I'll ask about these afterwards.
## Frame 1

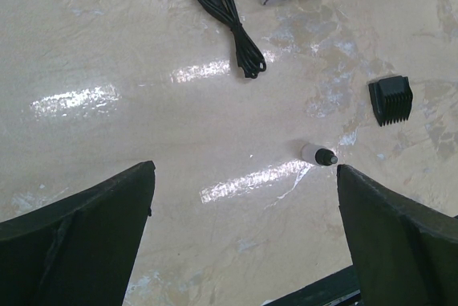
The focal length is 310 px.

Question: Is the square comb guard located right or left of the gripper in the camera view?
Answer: right

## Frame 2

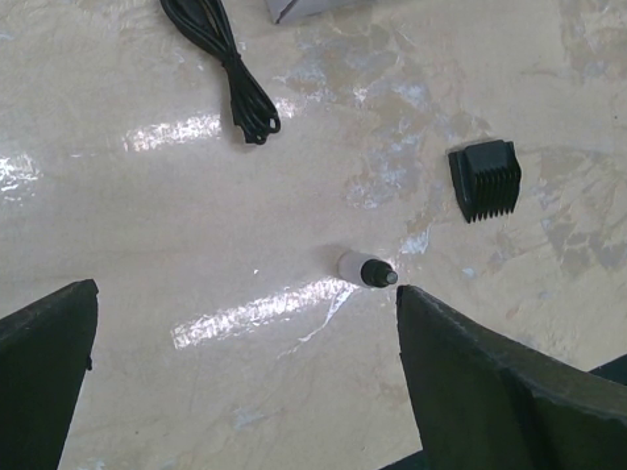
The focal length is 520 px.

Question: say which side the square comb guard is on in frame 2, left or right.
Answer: right

